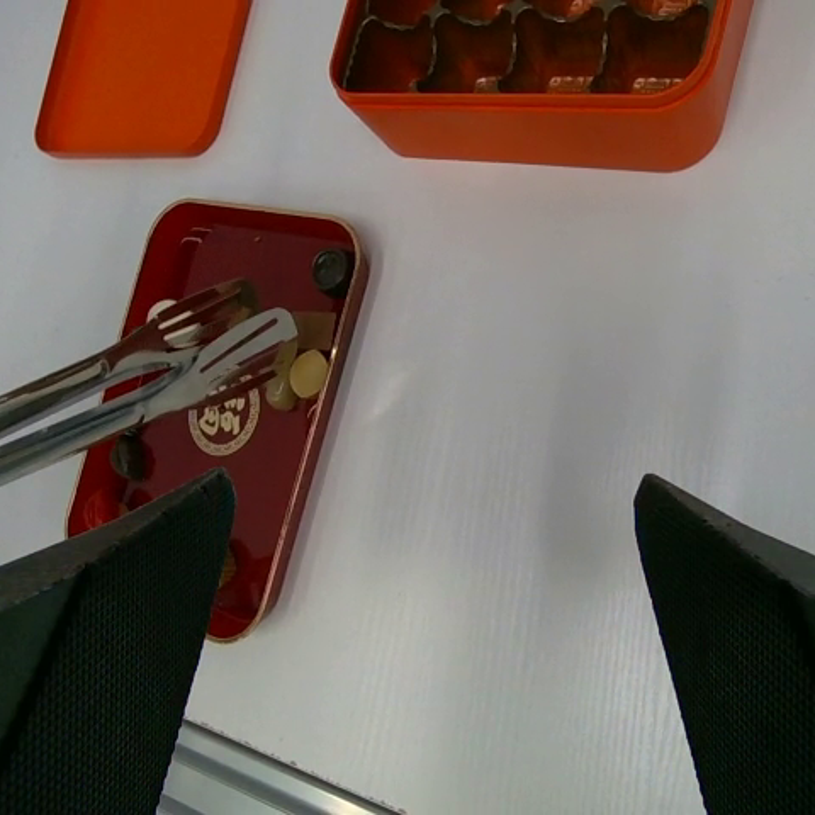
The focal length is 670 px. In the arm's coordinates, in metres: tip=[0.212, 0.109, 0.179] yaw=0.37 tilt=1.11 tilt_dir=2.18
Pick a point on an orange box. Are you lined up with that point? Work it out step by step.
Orange box: at (567, 97)
Spot straight below the gripper: (601, 509)
Offset right in the image ≈ 0.008 m, after correcting for the viewing angle (in raw pixels, the point is left of the landing spot)
Offset up in the image ≈ 0.166 m
Image right, in the arm's axes = (cos(yaw), sin(yaw)) = (cos(0.37), sin(0.37)) = (0.932, 0.362)
Image up, in the arm's axes = (-sin(yaw), cos(yaw)) = (-0.362, 0.932)
Move = offset right × image right + offset up × image up = 0.008 × (0.932, 0.362) + 0.166 × (-0.362, 0.932) = (-0.053, 0.158) m
New position = tip + move = (0.212, 0.109) + (-0.053, 0.158) = (0.159, 0.267) m
Length of the move = √((-0.053)² + 0.158²) = 0.167 m
Lined up (within 0.02 m)? 0.167 ≥ 0.02, so no
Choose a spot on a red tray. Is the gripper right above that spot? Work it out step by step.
Red tray: at (201, 245)
Spot straight below the gripper: (601, 509)
Offset right in the image ≈ -0.248 m
Offset up in the image ≈ 0.171 m
Image right, in the arm's axes = (cos(yaw), sin(yaw)) = (cos(0.37), sin(0.37)) = (0.932, 0.362)
Image up, in the arm's axes = (-sin(yaw), cos(yaw)) = (-0.362, 0.932)
Move = offset right × image right + offset up × image up = -0.248 × (0.932, 0.362) + 0.171 × (-0.362, 0.932) = (-0.293, 0.070) m
New position = tip + move = (0.212, 0.109) + (-0.293, 0.070) = (-0.081, 0.179) m
Length of the move = √((-0.293)² + 0.070²) = 0.301 m
Lined up (within 0.02 m)? 0.301 ≥ 0.02, so no
